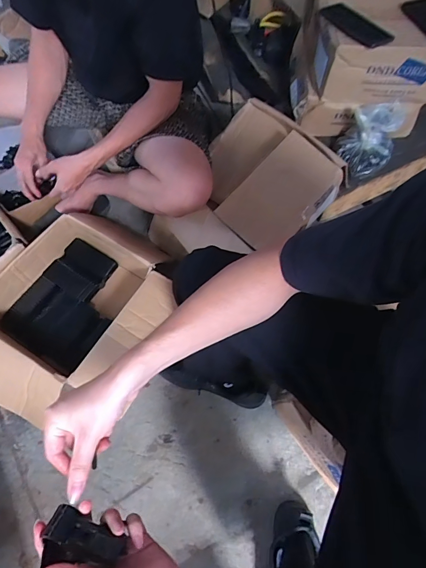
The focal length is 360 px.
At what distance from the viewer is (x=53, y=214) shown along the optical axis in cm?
99.2

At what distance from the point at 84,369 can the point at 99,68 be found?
65.2 cm

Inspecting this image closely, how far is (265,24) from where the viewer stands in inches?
46.81

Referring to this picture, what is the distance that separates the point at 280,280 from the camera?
0.423 m

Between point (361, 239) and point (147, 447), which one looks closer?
point (361, 239)

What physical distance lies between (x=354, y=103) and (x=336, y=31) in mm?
176

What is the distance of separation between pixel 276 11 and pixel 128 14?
1.877 feet

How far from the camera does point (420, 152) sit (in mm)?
1062

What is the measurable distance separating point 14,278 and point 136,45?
25.14 inches

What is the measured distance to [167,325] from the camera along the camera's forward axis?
406 millimetres

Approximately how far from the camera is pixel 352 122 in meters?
0.993

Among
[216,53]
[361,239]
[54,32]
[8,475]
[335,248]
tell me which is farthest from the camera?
[216,53]

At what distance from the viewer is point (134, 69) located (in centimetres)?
79.2

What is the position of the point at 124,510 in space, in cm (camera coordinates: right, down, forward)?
(-18.6, 47.8, 76.8)

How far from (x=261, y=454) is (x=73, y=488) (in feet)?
1.844

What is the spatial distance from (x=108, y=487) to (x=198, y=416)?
241 millimetres

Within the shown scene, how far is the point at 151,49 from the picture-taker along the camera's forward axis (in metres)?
0.918

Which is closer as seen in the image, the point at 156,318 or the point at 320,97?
the point at 156,318

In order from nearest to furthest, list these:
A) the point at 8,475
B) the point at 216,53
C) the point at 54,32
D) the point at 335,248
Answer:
1. the point at 335,248
2. the point at 8,475
3. the point at 54,32
4. the point at 216,53

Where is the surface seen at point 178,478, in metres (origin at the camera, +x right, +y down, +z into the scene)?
(-0.075, 0.426, 0.798)

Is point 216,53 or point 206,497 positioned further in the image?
point 216,53

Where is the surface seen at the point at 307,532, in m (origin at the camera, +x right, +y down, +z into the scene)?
(0.179, 0.468, 0.688)

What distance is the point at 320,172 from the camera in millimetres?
842
